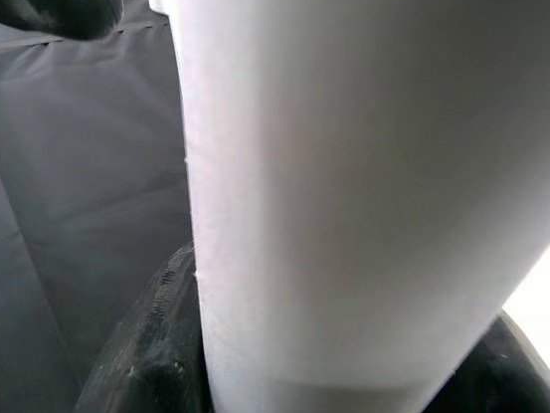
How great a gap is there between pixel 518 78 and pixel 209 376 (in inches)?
2.39

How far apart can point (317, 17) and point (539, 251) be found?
0.159 feet

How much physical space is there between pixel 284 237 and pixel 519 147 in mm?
31

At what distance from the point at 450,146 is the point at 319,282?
0.082 feet

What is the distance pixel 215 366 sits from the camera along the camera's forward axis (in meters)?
0.064

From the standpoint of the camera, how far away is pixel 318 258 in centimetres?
5.7

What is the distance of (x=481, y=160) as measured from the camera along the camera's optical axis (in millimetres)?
50

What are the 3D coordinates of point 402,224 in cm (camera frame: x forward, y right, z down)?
(5.4, 1.7, 0.2)

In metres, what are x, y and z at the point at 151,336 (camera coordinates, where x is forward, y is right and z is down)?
(0.061, -0.019, 0.020)

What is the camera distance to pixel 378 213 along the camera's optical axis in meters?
0.053

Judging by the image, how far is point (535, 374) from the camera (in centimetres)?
6.1

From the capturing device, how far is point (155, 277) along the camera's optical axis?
0.238ft

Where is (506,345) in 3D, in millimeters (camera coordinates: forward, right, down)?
(64, 36, 22)

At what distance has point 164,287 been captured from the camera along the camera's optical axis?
2.72 inches

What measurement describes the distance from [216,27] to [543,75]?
37mm

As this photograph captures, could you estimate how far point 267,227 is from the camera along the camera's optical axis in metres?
0.057

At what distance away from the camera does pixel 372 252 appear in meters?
0.056
